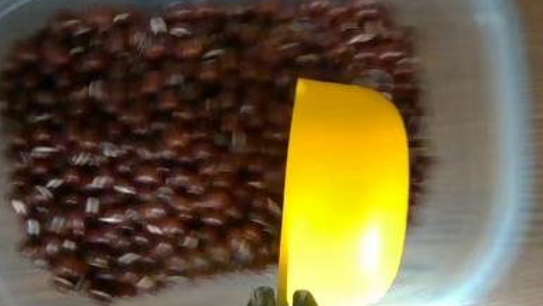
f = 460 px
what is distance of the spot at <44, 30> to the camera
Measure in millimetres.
131

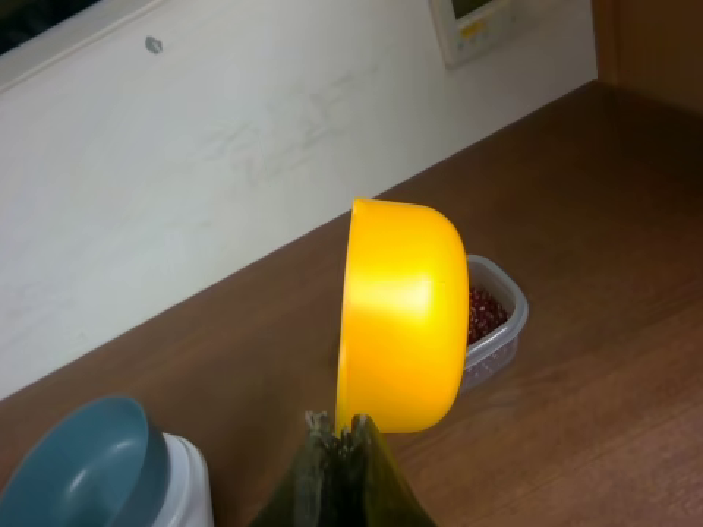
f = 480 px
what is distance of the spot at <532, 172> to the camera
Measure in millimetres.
664

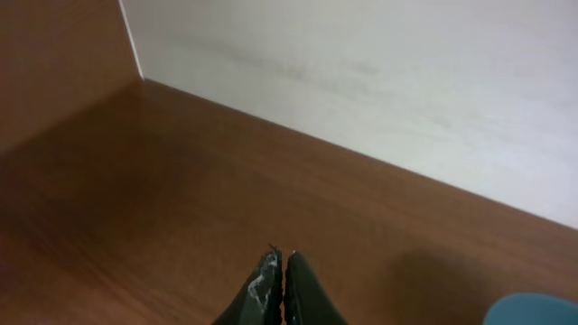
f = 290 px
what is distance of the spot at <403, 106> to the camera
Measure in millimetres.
507

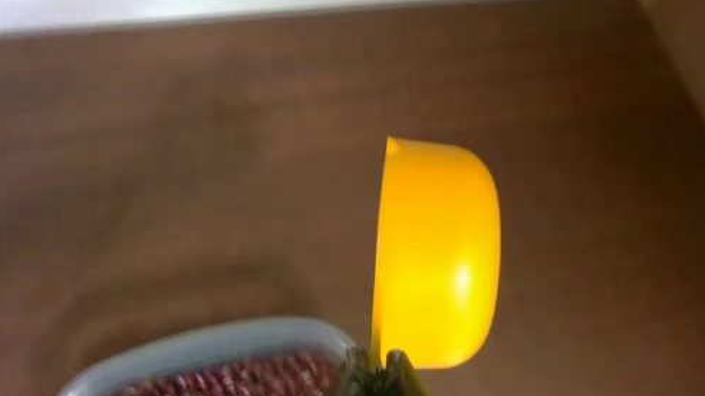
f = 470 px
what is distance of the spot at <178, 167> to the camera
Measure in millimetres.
365

